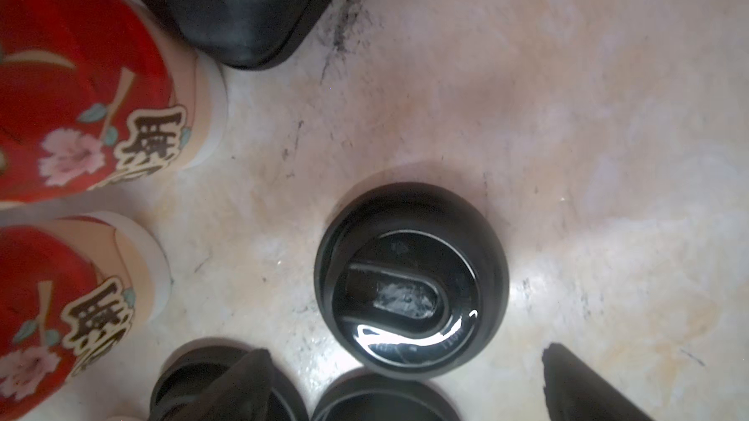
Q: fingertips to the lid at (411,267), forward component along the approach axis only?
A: 3.2 centimeters.
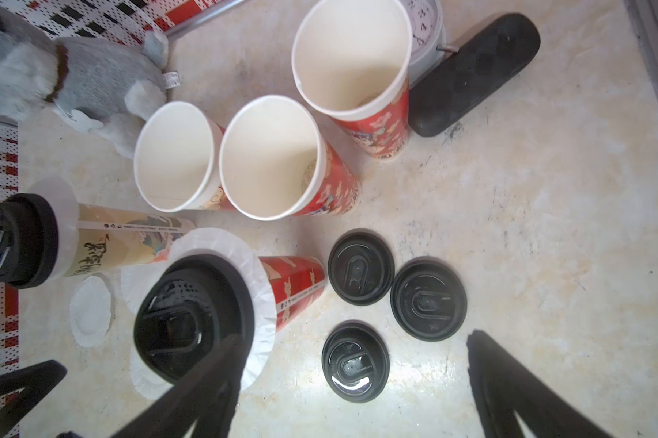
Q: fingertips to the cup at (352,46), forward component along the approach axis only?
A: 17.7 centimeters.
